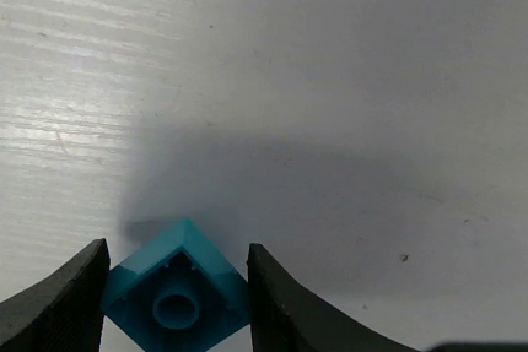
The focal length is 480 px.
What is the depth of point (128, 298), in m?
0.135
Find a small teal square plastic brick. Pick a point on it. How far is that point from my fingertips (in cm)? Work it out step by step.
Where the fingertips would meet: pixel (177, 250), depth ≈ 14.9 cm
Small teal square plastic brick: pixel (178, 297), depth ≈ 13.5 cm
Forward = object depth − fingertip depth = 13.5 − 14.9 = -1.4 cm
Right of the fingertips ≈ 0.1 cm
Down from the fingertips ≈ 1.1 cm
Distance = √(forward² + right² + down²) = √((-1.4)² + 0.1² + 1.1²) = 1.8 cm
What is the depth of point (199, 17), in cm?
13.2
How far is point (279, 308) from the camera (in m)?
0.092
